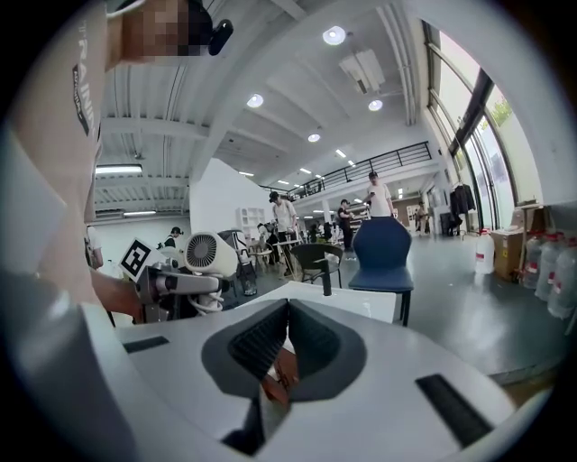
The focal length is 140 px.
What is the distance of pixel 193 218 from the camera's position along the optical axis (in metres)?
2.67

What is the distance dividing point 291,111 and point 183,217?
19.749 feet

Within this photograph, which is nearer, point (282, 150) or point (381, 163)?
point (381, 163)

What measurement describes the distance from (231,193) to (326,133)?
5.56 meters

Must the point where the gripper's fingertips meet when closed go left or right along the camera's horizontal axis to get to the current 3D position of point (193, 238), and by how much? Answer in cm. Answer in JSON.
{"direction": "left", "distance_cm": 15.5}

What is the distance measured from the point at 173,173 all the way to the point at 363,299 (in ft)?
13.17

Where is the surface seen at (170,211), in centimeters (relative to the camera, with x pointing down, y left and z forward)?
(-72.3, 442.5, 407.2)

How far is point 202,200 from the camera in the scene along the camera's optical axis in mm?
3012

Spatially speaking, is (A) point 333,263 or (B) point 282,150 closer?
(A) point 333,263

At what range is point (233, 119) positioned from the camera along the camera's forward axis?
1372 mm

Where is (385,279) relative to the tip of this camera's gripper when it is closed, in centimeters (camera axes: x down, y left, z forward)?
(24.9, -60.3, 61.9)

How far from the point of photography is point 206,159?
80.22 inches

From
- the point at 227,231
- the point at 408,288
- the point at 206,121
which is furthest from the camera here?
the point at 227,231

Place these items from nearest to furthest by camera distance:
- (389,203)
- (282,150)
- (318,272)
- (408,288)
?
(408,288) < (318,272) < (389,203) < (282,150)

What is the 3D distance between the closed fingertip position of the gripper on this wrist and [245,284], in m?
1.99

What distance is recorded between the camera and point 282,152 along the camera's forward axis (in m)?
7.16

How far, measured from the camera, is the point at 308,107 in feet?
14.50

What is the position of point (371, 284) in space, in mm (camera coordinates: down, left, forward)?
(318, -484, 708)

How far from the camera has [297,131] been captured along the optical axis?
572.8cm

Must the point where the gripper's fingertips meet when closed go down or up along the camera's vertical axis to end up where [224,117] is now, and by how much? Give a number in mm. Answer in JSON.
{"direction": "up", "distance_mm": 1472}

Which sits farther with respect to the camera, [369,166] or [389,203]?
[369,166]

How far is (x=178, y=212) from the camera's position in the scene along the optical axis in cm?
426.4

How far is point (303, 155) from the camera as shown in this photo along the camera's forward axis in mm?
6821

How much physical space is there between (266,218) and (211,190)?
6.951ft

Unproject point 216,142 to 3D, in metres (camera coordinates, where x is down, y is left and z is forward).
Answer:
(-1.350, 1.113, 1.703)

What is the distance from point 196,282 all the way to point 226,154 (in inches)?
313.06

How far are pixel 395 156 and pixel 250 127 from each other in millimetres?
6366
